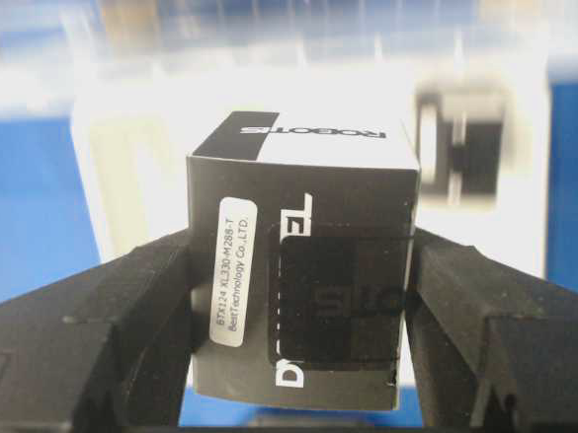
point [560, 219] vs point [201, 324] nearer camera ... Point [201, 324]
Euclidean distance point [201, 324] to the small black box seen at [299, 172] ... 4.2 cm
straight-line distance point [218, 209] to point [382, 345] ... 4.5 cm
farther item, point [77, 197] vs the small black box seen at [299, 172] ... Point [77, 197]
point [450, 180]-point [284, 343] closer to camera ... Point [284, 343]
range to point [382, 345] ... 13.4 cm
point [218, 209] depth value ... 13.0 cm
